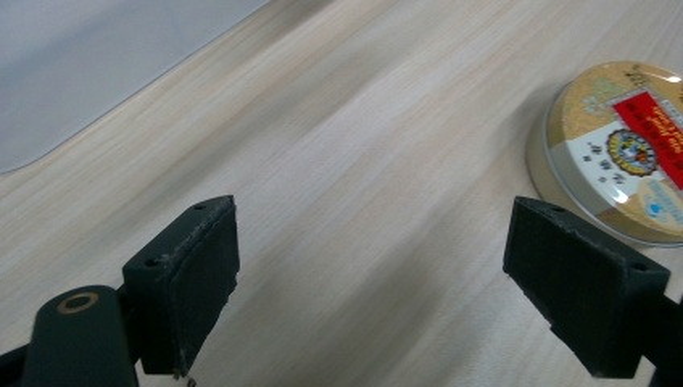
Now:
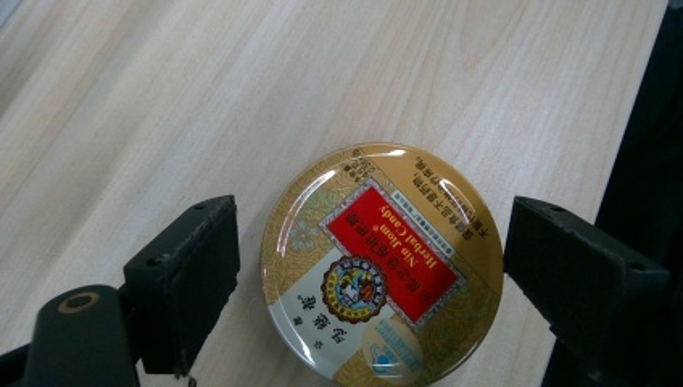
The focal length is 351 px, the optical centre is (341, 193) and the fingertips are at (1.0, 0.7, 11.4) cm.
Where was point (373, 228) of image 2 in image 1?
[646, 118]
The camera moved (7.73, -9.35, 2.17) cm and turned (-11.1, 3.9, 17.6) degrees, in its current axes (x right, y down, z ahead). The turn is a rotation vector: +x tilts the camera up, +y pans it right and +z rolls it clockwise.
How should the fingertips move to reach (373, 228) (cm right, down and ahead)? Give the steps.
Same point in image 1: (646, 118)
Lens distortion: small
With the camera's turn undone = (646, 118) rotated by (11.1, -3.9, -17.6) degrees = (583, -41)
Parallax in y = -41 - 228 = -269 px
Pixels from centre = -41 - 193 = -234 px
Depth = (focal length × move down - pixels from centre × move ahead) / parallax = (351 × (-9.35) - (-234) × 2.17) / (-269) = (-3281.85 - (-507.78)) / (-269) = -2774.07 / (-269) = 10.3 cm
Right of the camera = (x - centre x) × depth / focal length = (373 - 341) × 10.3 / 351 = 0.9 cm
Down from the camera = (y - centre y) × depth / focal length = (228 - 193) × 10.3 / 351 = 1.0 cm
From the fingertips = (right, down, depth) - fingertips = (0.9, 1.0, 10.3) - (1.0, 0.7, 11.4) = (-0.1, 0.3, -1.1) cm
Between the fingers? yes
